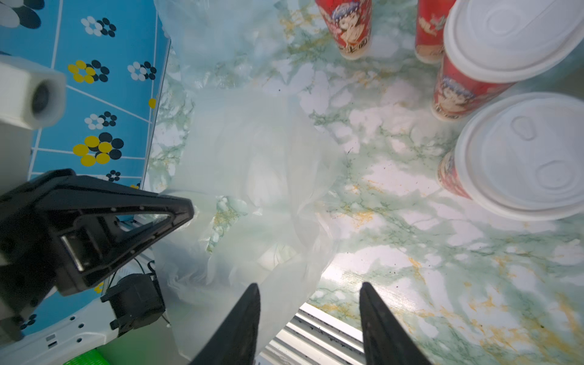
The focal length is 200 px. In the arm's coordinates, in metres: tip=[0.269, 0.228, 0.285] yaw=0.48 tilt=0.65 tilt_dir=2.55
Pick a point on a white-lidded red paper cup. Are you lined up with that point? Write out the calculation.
White-lidded red paper cup: at (509, 39)
Spot straight below the gripper: (358, 225)
Gap right in the picture ≈ 0.129 m
Gap up in the picture ≈ 0.155 m
Picture right, in the arm's axes = (cos(yaw), sin(yaw)) = (cos(0.48), sin(0.48)) = (0.887, 0.462)
Picture up, in the arm's axes = (-sin(yaw), cos(yaw)) = (-0.462, 0.887)
Move = gap right * picture right + gap up * picture up = 0.129 * (0.887, 0.462) + 0.155 * (-0.462, 0.887) = (0.043, 0.197) m
New position = tip + move = (0.269, 0.228) + (0.043, 0.197) = (0.312, 0.425) m
Length of the move = sqrt(0.043^2 + 0.197^2) = 0.202 m
Lined up (within 0.02 m)? 0.202 >= 0.02, so no
